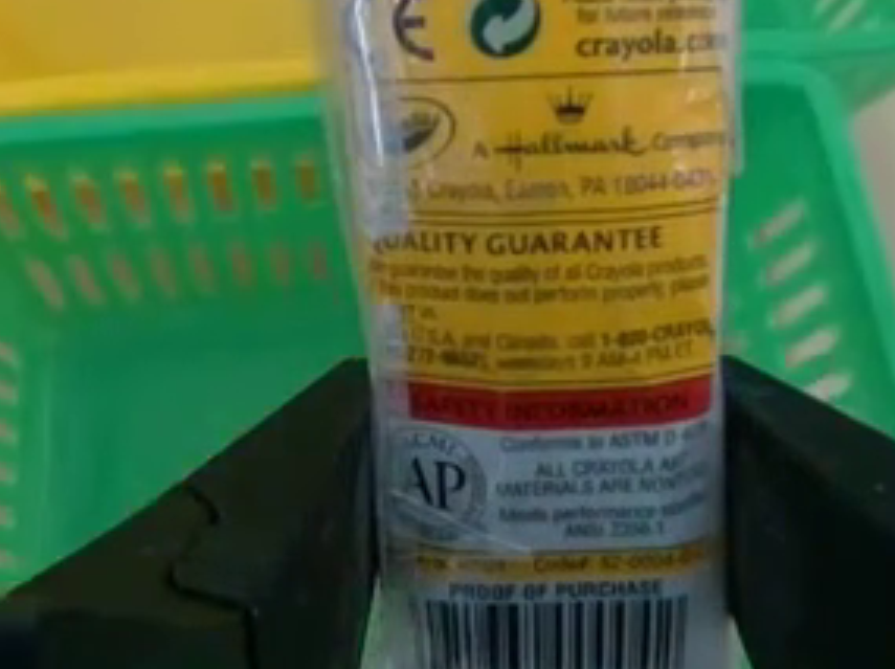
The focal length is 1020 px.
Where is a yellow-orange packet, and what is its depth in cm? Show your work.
Location: (535, 64)
Edge pixels: (350, 174), (726, 174)
Span in the image = 726 - 350 = 376 px
True span ~ 3.2 cm
Depth = focal length * true span / span in the image = 1020 * 3.2 / 376 = 8.7 cm
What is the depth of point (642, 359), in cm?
8.5
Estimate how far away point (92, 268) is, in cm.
18.0
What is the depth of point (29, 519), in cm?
17.8
